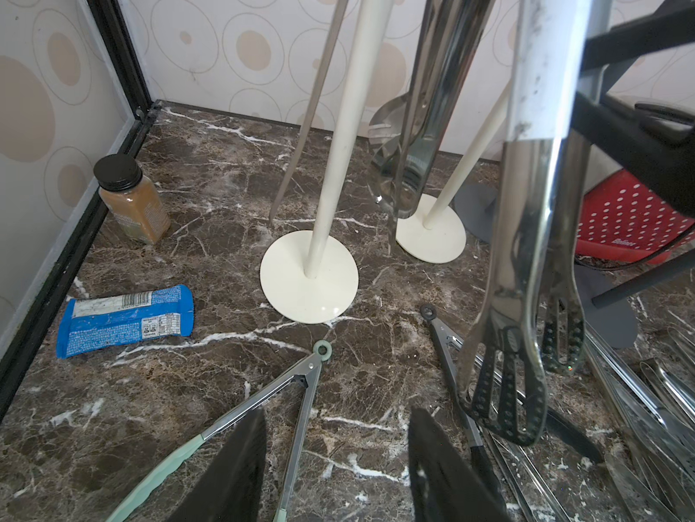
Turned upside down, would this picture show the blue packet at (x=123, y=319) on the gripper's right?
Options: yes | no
yes
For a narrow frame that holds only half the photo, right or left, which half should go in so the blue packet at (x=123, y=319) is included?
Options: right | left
left
